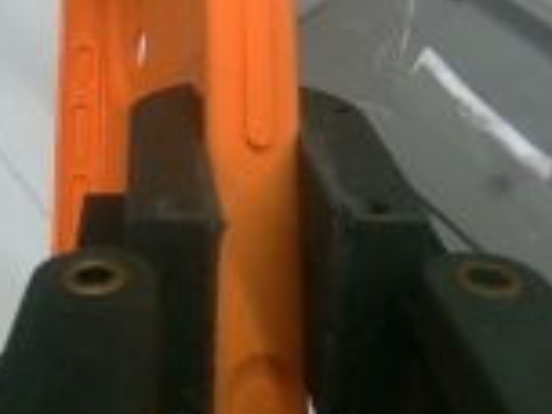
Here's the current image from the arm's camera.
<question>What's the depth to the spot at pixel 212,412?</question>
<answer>82 millimeters</answer>
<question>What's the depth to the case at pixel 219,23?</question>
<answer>92 millimeters</answer>
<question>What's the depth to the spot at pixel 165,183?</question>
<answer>81 millimeters</answer>
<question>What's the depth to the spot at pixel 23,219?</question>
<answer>296 millimeters</answer>
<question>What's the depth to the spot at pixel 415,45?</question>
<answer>346 millimeters</answer>
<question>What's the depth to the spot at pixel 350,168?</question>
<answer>85 millimeters</answer>
